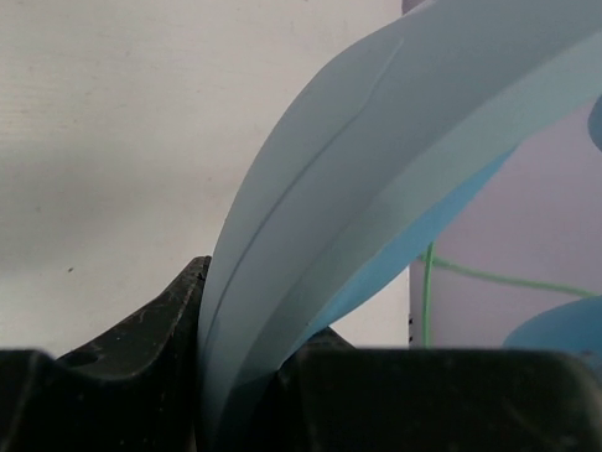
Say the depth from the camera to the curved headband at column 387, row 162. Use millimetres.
62 millimetres
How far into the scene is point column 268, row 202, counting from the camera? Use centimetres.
7.5 centimetres
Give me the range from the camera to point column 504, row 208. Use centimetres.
72.0 centimetres
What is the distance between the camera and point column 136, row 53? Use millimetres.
319 millimetres
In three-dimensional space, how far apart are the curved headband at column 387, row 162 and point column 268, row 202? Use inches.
0.8 inches
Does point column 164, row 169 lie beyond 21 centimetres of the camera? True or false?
true
